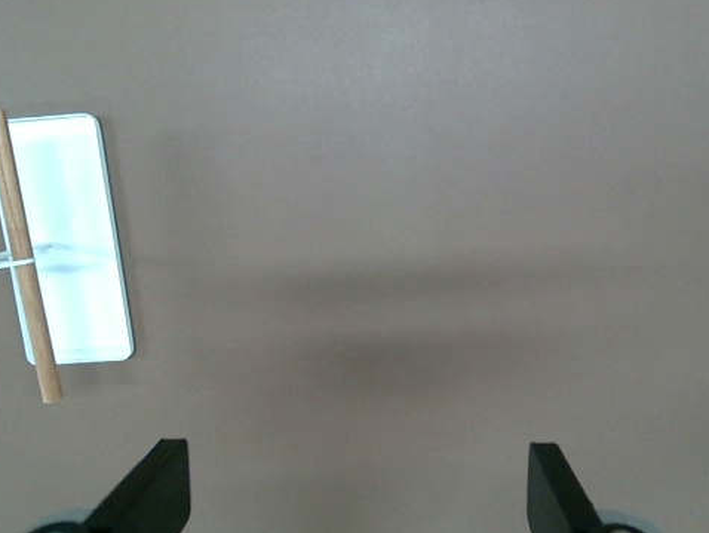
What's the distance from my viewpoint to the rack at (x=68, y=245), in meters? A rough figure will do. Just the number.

0.58

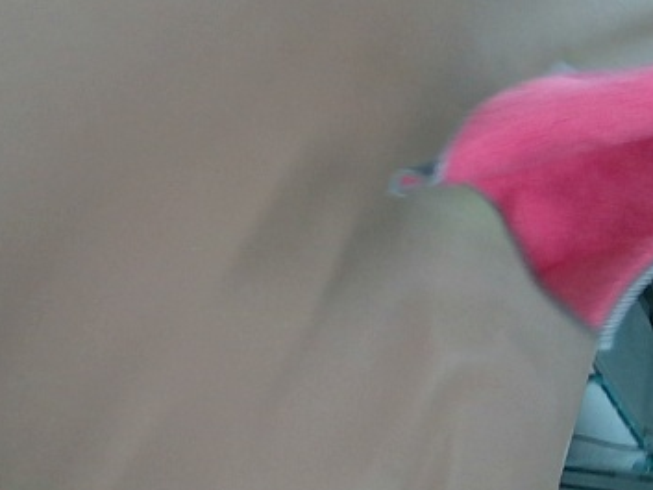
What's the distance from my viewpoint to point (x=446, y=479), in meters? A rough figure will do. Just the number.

0.75

